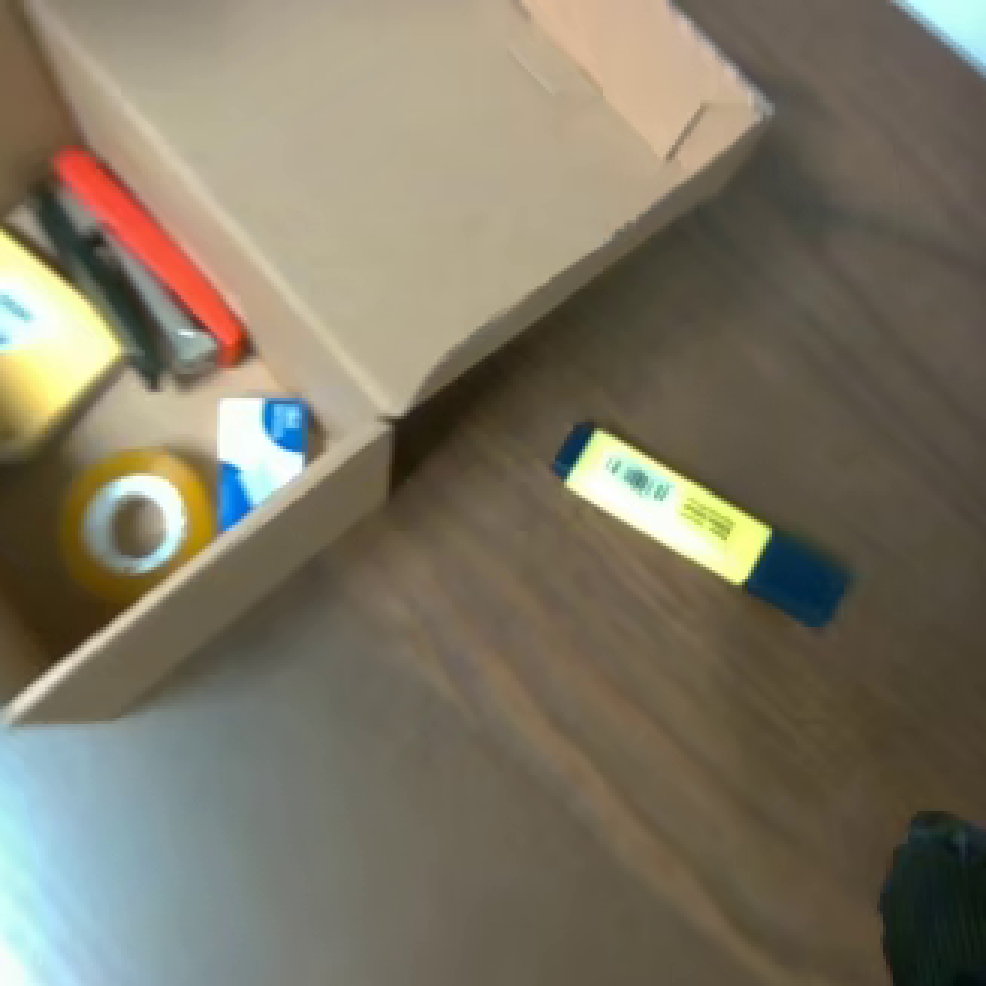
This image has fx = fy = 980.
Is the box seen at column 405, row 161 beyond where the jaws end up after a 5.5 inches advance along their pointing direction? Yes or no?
Yes.
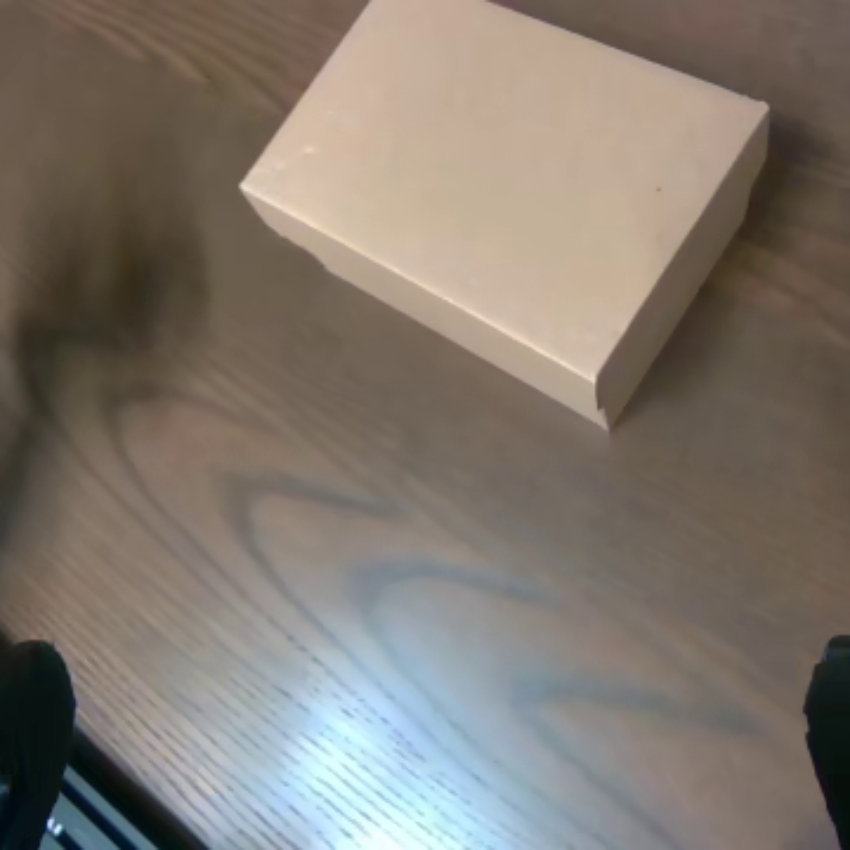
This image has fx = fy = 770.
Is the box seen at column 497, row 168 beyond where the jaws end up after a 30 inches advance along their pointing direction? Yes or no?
No.
